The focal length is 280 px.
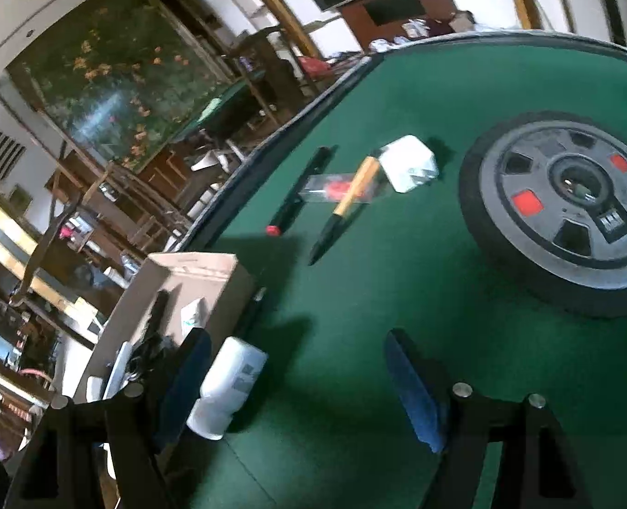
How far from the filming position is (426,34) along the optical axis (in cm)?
161.2

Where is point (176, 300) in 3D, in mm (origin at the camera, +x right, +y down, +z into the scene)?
(-166, 56, 313)

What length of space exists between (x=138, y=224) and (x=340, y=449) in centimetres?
223.8

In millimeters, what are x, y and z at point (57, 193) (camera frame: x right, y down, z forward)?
(-2692, -665, 2013)

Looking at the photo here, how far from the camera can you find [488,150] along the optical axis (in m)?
0.22

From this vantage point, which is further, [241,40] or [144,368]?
[241,40]

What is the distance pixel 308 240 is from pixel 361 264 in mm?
70

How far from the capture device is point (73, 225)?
201.6 centimetres

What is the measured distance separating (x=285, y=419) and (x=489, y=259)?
0.18 meters

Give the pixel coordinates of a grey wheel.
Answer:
(569, 213)

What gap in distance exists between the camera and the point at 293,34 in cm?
230.5

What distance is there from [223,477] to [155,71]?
349.1 cm

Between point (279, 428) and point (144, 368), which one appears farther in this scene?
point (144, 368)

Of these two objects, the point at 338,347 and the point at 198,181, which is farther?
the point at 198,181

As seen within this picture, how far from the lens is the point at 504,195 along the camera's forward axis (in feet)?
0.61

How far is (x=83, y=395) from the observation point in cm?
25.2

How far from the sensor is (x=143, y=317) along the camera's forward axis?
0.33 meters

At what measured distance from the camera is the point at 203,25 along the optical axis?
2.40 m
